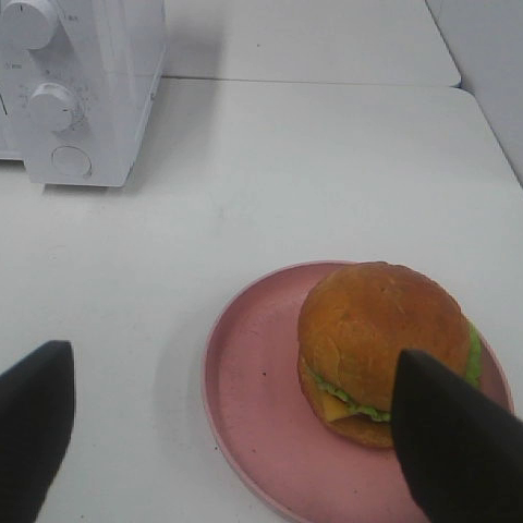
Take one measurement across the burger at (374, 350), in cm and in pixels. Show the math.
Real size ~ 11.5 cm
Endpoints: (306, 398), (453, 297)
Size in pixels = sqrt((453 - 306)**2 + (398 - 297)**2) = 178 px
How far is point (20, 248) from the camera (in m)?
0.49
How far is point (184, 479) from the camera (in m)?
0.35
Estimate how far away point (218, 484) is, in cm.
34.8
